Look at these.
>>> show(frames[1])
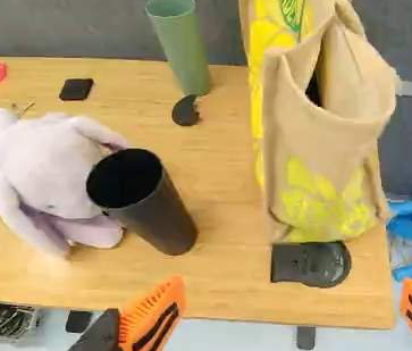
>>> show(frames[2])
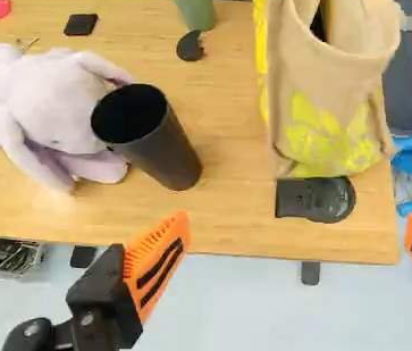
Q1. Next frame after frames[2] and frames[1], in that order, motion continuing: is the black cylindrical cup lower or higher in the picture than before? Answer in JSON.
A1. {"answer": "lower"}

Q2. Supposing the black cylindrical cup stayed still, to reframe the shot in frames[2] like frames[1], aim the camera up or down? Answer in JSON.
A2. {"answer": "up"}

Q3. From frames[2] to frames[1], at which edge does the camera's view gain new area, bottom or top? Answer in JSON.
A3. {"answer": "top"}

